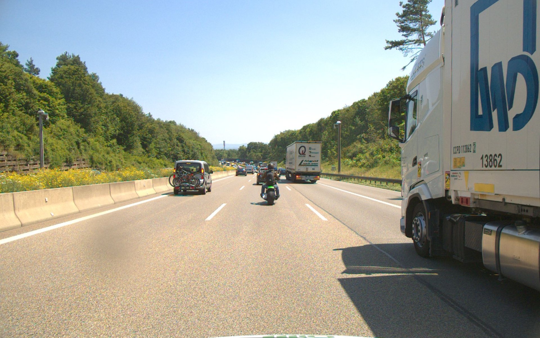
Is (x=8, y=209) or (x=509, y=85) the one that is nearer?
(x=509, y=85)

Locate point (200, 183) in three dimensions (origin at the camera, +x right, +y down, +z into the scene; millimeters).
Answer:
(-3955, 873, 24170)

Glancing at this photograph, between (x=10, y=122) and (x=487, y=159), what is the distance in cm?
6179

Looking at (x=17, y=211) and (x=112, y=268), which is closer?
(x=112, y=268)

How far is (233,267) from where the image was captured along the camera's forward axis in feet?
22.8

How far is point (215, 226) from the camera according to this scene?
11824 mm

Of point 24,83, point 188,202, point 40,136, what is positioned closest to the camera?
point 188,202

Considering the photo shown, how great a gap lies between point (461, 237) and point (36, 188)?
11614 mm

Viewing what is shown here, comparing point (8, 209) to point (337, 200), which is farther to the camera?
point (337, 200)

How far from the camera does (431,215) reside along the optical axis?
301 inches

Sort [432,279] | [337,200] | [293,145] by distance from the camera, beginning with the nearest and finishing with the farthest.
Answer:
[432,279] → [337,200] → [293,145]

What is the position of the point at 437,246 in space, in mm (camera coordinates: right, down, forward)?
(2602, 1219, 7250)

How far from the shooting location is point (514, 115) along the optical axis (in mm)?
5000

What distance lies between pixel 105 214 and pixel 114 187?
4237 mm

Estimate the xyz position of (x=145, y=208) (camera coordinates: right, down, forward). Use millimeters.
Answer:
(-4799, 1509, 16905)

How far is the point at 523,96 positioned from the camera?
190 inches

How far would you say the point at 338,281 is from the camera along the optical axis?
622 centimetres

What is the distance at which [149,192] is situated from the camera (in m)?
24.0

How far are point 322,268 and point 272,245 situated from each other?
7.06ft

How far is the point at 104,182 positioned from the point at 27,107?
59.8 meters

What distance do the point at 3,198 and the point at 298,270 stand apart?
26.0 feet

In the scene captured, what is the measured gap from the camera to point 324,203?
19694mm

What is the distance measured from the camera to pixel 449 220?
22.2 feet
